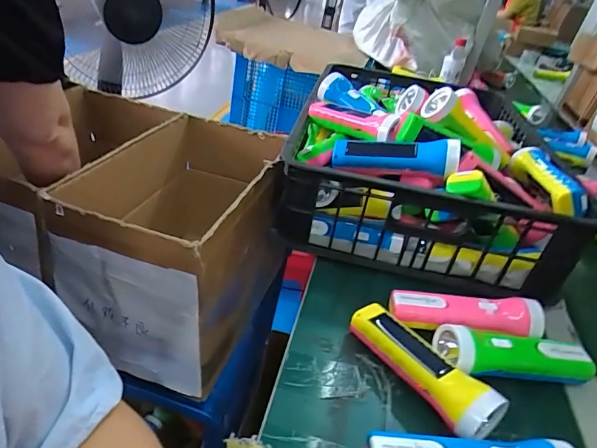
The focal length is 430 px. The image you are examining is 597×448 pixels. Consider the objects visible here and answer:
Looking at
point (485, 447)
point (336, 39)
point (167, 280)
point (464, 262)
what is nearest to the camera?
point (485, 447)

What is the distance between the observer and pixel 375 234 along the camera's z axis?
1.919 ft

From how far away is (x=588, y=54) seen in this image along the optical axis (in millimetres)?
1239

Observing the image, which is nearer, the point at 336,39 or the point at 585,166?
the point at 585,166

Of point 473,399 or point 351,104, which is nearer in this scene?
point 473,399

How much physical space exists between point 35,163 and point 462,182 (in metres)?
0.508

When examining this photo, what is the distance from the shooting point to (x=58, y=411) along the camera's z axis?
261mm

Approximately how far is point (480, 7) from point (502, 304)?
1.136 meters

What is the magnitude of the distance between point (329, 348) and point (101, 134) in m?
0.635

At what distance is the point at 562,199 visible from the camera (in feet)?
1.791

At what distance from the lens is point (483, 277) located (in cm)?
58.6

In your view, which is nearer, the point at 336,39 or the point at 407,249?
the point at 407,249

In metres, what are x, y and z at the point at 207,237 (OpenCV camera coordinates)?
(-0.099, 0.015, 0.461)

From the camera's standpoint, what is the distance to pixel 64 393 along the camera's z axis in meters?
0.265

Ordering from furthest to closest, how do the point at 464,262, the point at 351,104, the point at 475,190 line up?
the point at 351,104 > the point at 464,262 > the point at 475,190

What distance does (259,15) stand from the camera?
1.949 m

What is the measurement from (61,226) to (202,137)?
0.351 meters

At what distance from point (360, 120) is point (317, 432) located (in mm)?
431

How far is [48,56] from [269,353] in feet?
2.847

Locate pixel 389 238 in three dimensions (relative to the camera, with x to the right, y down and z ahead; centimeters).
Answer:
(12.1, 1.9, 58.4)

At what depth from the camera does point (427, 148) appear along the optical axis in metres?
0.565

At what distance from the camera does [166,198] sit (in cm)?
84.5

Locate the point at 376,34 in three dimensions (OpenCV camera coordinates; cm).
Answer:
(25.1, -61.7, 141.3)
